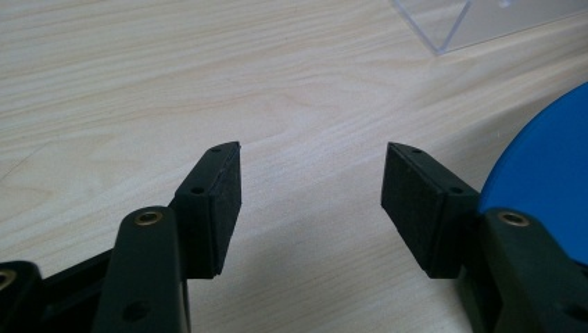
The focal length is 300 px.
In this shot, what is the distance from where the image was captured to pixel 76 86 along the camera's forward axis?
16.5cm

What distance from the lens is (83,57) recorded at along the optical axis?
0.572ft

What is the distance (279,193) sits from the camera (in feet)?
0.461

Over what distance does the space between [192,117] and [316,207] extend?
0.264 feet

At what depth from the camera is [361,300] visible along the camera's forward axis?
0.121 meters

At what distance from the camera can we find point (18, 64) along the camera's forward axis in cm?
17.0

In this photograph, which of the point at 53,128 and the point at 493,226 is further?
the point at 53,128

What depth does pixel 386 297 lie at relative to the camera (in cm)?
12.2

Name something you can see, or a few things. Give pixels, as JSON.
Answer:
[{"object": "clear tray", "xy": [484, 21]}]

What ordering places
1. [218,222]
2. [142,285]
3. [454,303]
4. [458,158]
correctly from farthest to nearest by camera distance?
[458,158] > [454,303] > [218,222] > [142,285]

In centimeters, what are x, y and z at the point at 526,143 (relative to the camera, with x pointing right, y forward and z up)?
(7.4, 9.5, 0.7)

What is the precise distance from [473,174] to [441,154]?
0.69 inches

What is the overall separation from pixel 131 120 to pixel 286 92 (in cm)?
8.3

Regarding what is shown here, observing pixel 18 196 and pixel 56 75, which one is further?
pixel 56 75

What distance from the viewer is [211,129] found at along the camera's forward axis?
0.509 ft

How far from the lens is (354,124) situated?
15.9 centimetres

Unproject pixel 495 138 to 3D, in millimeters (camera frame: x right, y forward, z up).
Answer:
(107, 158, 15)

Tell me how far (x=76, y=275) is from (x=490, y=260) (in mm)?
90
